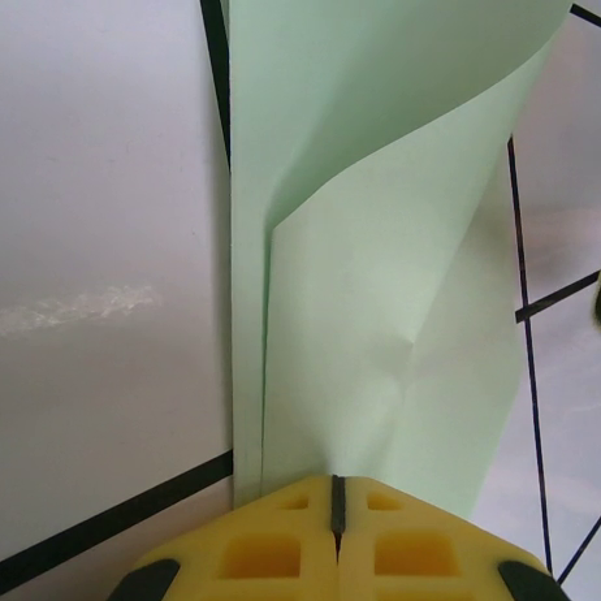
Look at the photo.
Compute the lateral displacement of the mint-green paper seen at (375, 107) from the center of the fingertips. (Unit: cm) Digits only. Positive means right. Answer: +0.8
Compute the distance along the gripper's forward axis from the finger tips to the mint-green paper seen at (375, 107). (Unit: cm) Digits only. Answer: 4.8
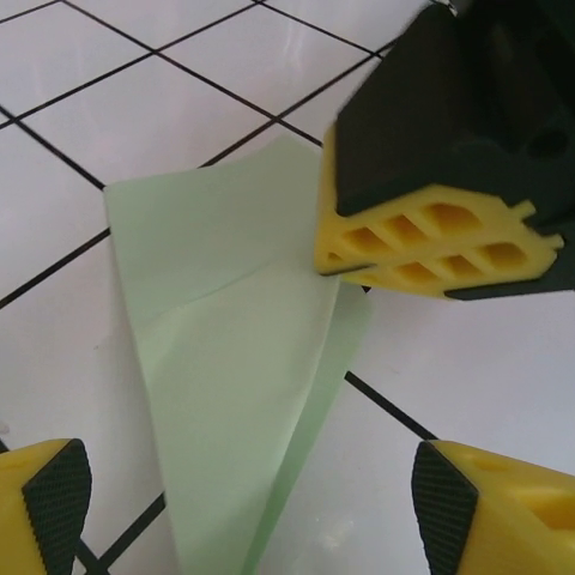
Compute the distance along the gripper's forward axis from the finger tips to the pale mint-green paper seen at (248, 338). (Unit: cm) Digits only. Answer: 8.3
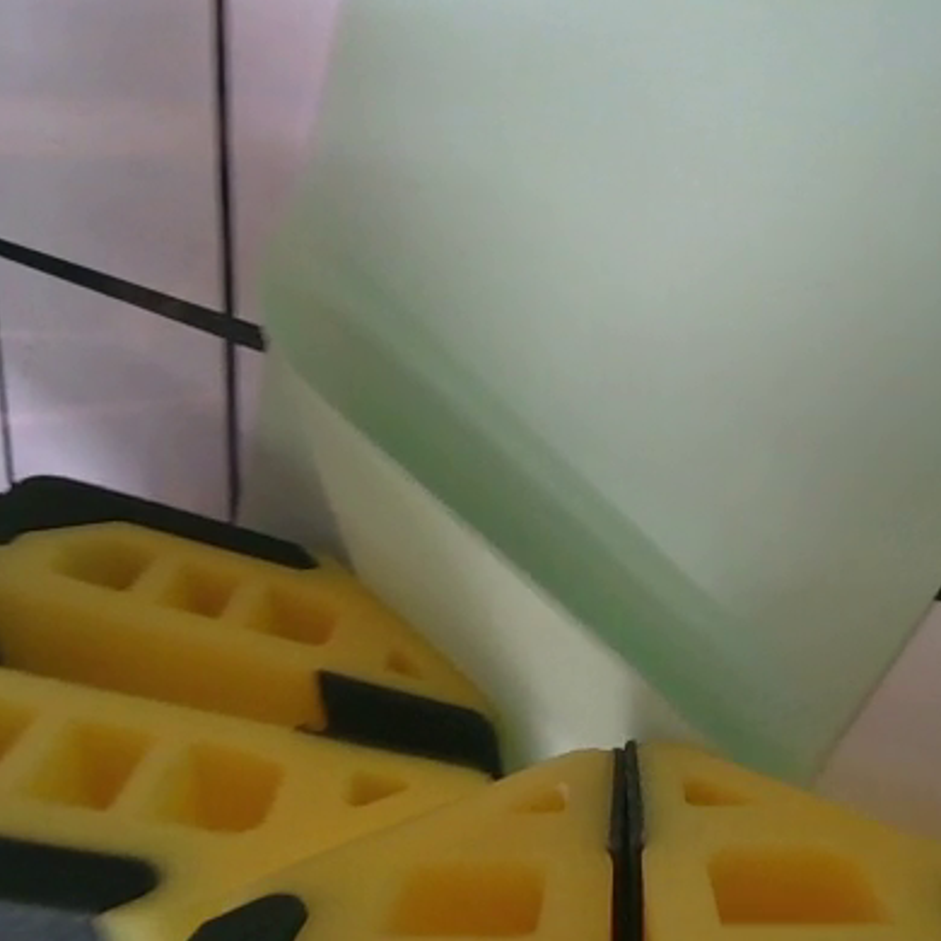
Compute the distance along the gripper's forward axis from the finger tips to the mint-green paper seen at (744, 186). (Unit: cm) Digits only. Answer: 1.9
